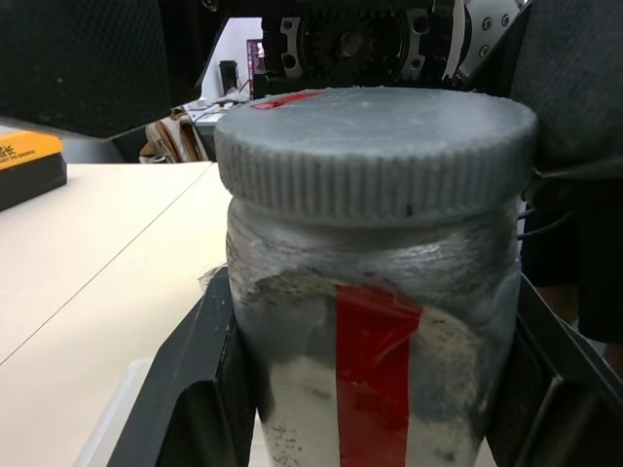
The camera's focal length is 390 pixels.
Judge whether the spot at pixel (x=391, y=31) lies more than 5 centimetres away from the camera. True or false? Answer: True.
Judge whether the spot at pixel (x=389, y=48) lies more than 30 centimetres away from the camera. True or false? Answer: False.
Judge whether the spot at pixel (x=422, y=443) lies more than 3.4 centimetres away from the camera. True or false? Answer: True.
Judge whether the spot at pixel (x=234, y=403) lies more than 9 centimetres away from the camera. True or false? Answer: False.
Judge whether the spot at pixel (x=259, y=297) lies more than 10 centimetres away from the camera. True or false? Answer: False.
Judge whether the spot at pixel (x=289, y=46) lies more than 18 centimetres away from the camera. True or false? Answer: False.
